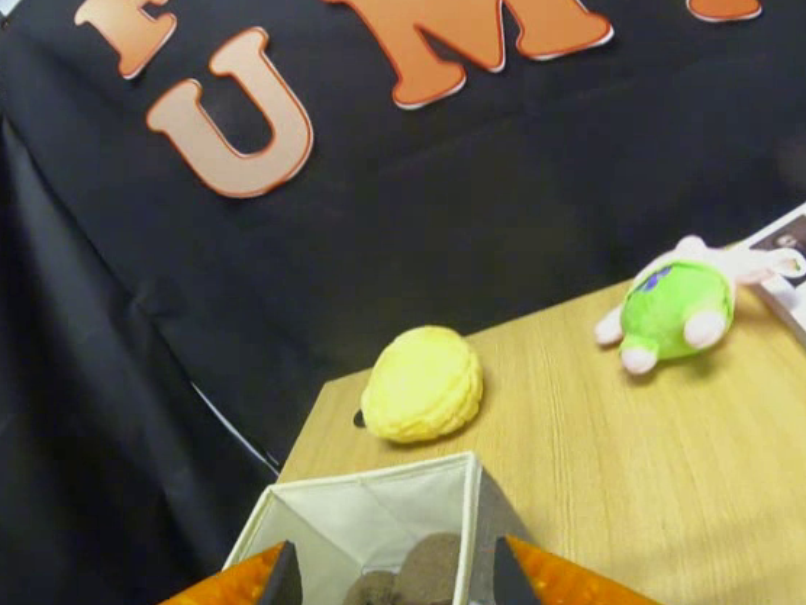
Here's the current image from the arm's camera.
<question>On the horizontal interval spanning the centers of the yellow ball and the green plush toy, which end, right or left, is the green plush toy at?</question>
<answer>right</answer>
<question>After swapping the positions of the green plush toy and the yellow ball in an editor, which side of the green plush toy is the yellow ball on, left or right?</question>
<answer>right</answer>
